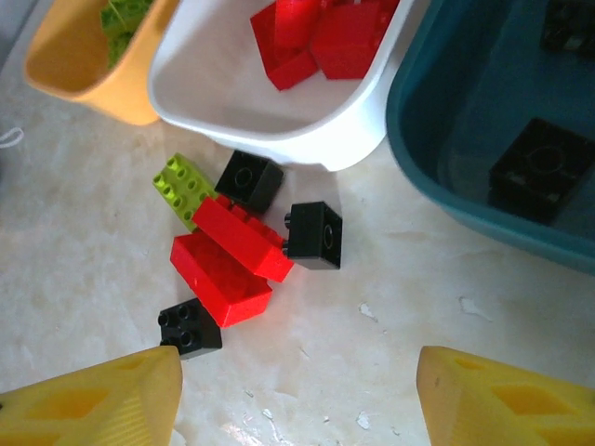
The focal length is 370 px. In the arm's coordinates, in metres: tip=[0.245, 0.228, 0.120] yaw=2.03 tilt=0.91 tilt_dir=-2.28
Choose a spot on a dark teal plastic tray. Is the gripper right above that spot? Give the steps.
Dark teal plastic tray: at (476, 74)
Going straight down, the gripper lands at: (394, 364)
Error right in the image ≈ 0.063 m
Error up in the image ≈ 0.151 m
Image right, in the arm's axes = (cos(yaw), sin(yaw)) = (cos(2.03), sin(2.03)) = (-0.443, 0.896)
Image up, in the arm's axes = (-sin(yaw), cos(yaw)) = (-0.896, -0.443)
Move = error right × image right + error up × image up = 0.063 × (-0.443, 0.896) + 0.151 × (-0.896, -0.443) = (-0.163, -0.010) m
Goal = tip + move = (0.245, 0.228) + (-0.163, -0.010) = (0.082, 0.218) m
Length of the move = √((-0.163)² + (-0.010)²) = 0.163 m
Lined up (within 0.02 m)? 0.163 ≥ 0.02, so no
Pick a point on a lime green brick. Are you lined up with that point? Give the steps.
Lime green brick: at (180, 183)
Going straight down, the gripper lands at: (394, 364)
Error right in the image ≈ -0.134 m
Error up in the image ≈ 0.122 m
Image right, in the arm's axes = (cos(yaw), sin(yaw)) = (cos(2.03), sin(2.03)) = (-0.443, 0.896)
Image up, in the arm's axes = (-sin(yaw), cos(yaw)) = (-0.896, -0.443)
Move = error right × image right + error up × image up = -0.134 × (-0.443, 0.896) + 0.122 × (-0.896, -0.443) = (-0.050, -0.174) m
Goal = tip + move = (0.245, 0.228) + (-0.050, -0.174) = (0.195, 0.054) m
Length of the move = √((-0.050)² + (-0.174)²) = 0.181 m
Lined up (within 0.02 m)? 0.181 ≥ 0.02, so no
